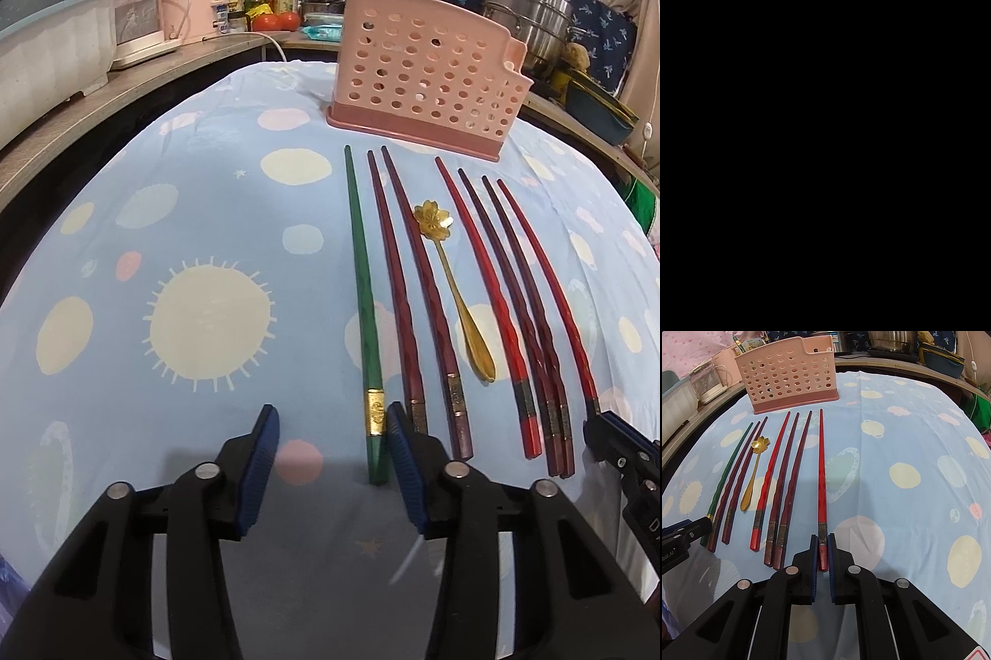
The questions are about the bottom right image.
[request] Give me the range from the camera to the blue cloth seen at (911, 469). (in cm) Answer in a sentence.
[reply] Relative to the camera, the blue cloth seen at (911, 469) sits at a depth of 15.0 cm.
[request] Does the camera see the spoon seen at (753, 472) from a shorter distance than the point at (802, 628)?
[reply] no
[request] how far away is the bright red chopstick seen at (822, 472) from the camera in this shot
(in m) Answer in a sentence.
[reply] The bright red chopstick seen at (822, 472) lies at roughly 0.164 m from the camera.
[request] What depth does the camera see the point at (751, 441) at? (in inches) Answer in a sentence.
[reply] Along the camera's viewing axis, the point at (751, 441) is 8.9 in out.
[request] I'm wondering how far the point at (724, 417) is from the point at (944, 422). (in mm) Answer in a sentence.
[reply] From the point at (944, 422) to the point at (724, 417) it is 515 mm.
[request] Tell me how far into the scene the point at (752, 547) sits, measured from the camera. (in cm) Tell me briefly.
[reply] The depth of the point at (752, 547) is 12.5 cm.
